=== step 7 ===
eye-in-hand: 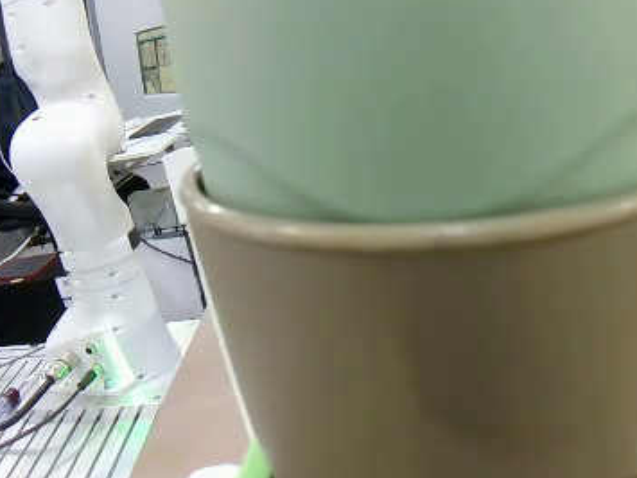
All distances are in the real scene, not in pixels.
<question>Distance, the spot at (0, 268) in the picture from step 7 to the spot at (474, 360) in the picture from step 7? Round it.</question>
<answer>280 cm</answer>
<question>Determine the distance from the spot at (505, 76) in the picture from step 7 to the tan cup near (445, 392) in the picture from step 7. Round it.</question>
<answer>3 cm</answer>
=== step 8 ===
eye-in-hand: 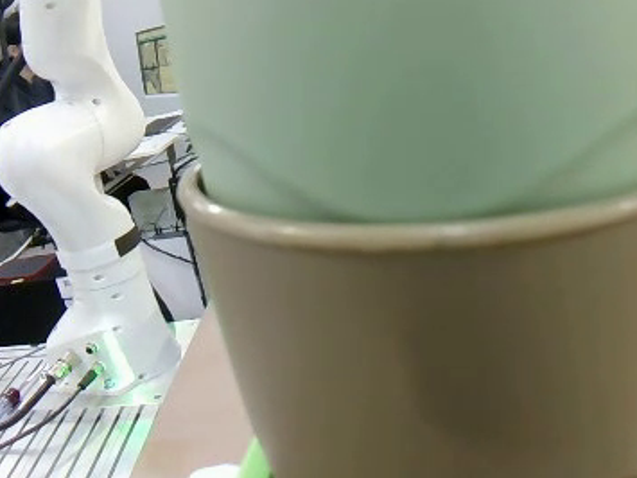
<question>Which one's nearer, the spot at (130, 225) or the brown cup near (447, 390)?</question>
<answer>the brown cup near (447, 390)</answer>
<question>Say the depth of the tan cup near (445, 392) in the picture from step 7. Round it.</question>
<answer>7 cm</answer>
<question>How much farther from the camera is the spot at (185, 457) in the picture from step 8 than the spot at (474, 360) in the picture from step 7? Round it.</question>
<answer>43 cm</answer>
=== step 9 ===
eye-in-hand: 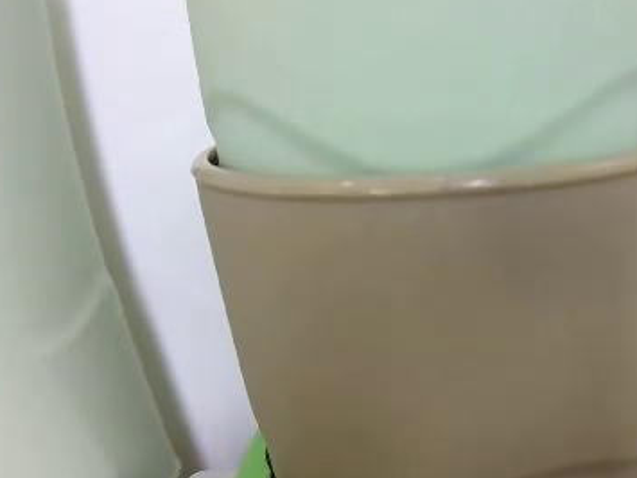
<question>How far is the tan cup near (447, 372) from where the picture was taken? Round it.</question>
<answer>6 cm</answer>
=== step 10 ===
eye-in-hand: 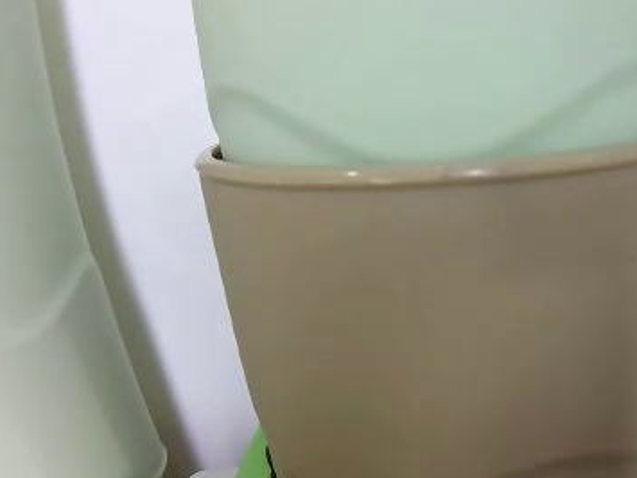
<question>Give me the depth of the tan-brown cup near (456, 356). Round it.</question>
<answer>6 cm</answer>
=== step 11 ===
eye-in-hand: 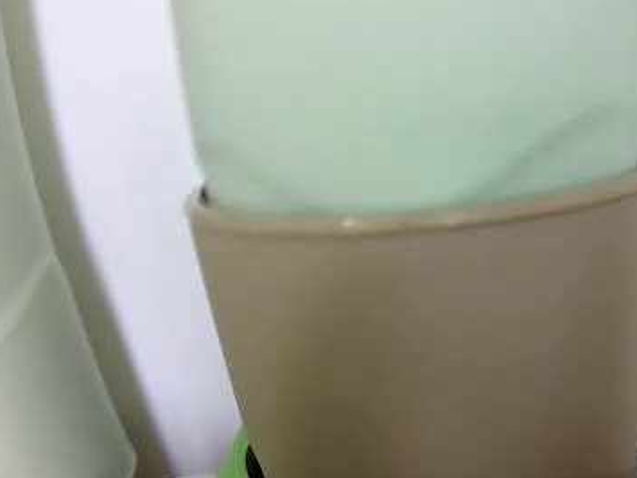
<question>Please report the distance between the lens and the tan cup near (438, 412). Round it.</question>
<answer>7 cm</answer>
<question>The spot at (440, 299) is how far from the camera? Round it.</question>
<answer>6 cm</answer>
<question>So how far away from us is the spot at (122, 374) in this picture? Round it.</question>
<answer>23 cm</answer>
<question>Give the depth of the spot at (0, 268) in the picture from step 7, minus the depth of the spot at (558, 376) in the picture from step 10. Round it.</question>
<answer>245 cm</answer>
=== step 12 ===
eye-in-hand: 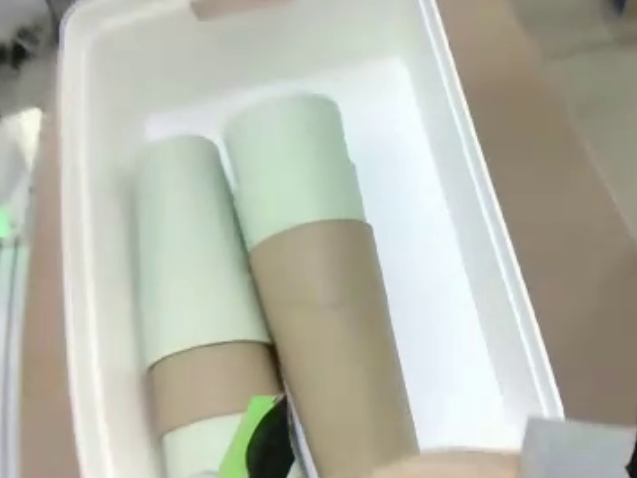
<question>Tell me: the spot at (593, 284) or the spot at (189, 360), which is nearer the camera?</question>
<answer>the spot at (189, 360)</answer>
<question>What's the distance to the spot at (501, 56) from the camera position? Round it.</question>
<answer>72 cm</answer>
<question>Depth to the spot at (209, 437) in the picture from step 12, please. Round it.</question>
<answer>36 cm</answer>
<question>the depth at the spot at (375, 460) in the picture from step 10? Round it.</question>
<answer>7 cm</answer>
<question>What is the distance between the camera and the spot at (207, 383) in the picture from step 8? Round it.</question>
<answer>60 cm</answer>
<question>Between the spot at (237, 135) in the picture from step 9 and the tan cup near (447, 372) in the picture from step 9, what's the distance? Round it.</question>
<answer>3 cm</answer>
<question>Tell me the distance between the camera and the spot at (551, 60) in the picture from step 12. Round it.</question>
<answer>200 cm</answer>
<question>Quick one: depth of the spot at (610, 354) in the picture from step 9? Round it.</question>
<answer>7 cm</answer>
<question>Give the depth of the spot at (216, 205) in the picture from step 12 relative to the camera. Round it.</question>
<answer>44 cm</answer>
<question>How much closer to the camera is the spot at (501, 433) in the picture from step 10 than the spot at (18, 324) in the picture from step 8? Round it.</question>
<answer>224 cm</answer>
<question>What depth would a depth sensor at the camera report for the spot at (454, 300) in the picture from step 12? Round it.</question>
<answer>45 cm</answer>
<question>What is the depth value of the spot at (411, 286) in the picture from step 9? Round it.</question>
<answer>6 cm</answer>
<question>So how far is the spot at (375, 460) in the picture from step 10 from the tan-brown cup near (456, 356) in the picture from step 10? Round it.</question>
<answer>2 cm</answer>
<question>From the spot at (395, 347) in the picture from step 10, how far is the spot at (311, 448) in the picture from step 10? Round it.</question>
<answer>2 cm</answer>
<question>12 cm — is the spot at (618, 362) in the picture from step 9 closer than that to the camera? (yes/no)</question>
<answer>yes</answer>
